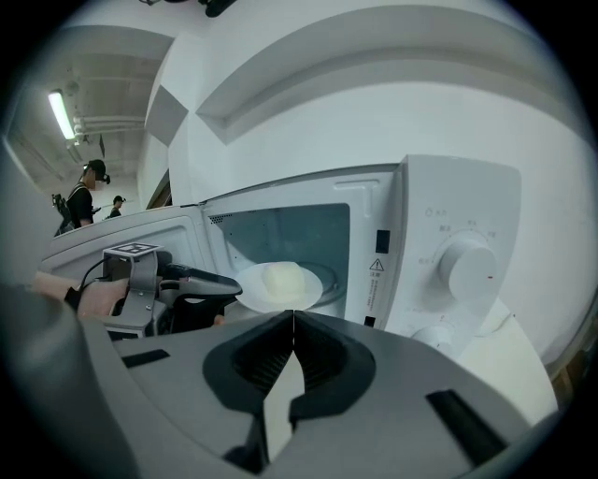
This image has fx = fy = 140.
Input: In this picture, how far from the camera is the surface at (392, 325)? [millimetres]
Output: ~102 millimetres
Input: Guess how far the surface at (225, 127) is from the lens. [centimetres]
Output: ~55.3 centimetres
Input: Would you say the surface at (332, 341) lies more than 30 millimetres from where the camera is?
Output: yes
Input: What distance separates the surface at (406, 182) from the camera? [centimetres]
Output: ~7.5 centimetres
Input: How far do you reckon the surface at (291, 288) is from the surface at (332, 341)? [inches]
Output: ~8.0 inches
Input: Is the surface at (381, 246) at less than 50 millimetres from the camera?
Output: no
